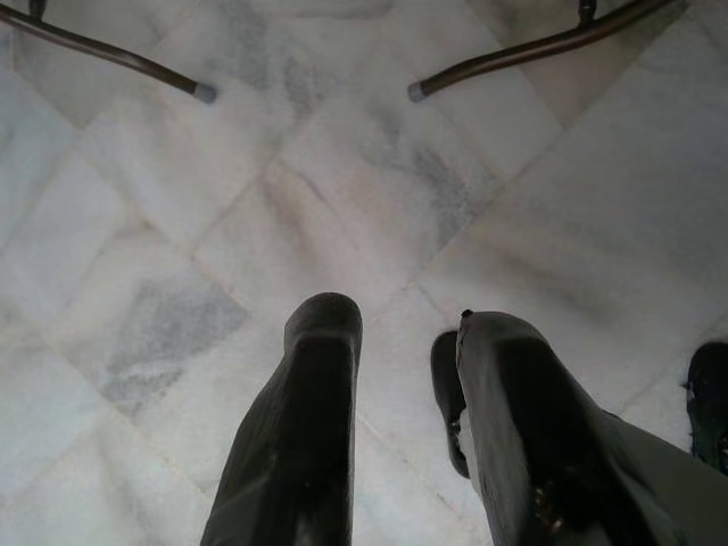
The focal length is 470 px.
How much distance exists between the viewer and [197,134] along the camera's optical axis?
711 mm

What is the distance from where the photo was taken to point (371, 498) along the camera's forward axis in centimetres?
66.3

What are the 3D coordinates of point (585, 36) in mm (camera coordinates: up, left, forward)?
(297, -274, 583)

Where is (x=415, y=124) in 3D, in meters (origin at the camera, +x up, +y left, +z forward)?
(0.213, -0.069, 0.671)

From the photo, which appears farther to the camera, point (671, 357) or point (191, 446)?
point (191, 446)

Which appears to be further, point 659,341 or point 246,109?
point 246,109

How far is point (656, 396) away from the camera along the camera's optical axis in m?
0.625

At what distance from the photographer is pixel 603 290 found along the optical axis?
63.6cm

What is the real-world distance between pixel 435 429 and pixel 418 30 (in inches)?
22.67

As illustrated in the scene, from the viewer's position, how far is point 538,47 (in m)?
0.600

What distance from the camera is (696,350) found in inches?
24.37

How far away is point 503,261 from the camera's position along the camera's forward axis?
25.71 inches

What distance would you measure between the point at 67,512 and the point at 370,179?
688 mm

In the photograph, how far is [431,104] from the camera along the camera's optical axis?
670 millimetres

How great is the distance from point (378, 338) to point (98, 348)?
0.438 metres

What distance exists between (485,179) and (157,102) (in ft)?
1.693

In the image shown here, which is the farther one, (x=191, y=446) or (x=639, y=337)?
(x=191, y=446)

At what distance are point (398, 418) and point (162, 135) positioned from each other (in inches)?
21.94

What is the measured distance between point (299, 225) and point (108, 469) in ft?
1.557

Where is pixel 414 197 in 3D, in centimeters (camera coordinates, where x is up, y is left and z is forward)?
(10.7, -6.7, 66.6)

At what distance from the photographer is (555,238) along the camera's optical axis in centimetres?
64.5
